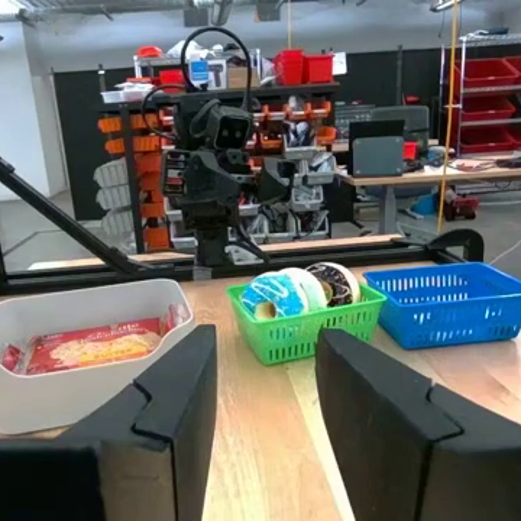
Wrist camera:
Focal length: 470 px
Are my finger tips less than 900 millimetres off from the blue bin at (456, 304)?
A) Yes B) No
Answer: A) Yes
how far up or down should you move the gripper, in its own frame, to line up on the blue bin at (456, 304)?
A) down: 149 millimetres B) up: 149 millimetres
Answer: A) down: 149 millimetres
